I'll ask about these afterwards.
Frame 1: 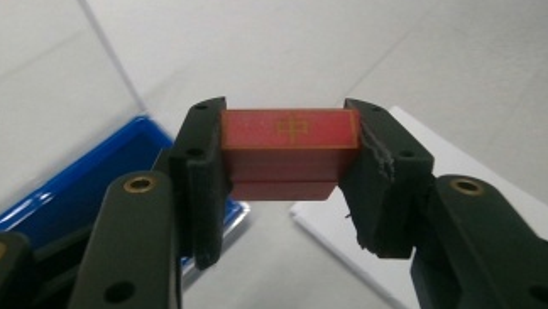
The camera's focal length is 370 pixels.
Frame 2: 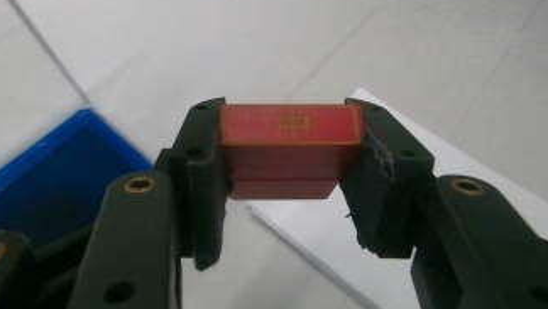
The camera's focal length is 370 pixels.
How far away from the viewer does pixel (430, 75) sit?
25 centimeters
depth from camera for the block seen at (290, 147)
10 centimeters
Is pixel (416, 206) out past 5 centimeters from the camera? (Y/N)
Y
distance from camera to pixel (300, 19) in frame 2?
26 centimeters
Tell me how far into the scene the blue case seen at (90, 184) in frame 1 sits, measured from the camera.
19 centimeters
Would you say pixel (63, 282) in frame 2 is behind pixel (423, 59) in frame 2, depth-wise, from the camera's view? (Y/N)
N
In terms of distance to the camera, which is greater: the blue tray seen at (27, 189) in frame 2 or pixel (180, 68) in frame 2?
pixel (180, 68) in frame 2
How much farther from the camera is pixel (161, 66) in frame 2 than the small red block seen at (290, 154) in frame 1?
13 centimeters
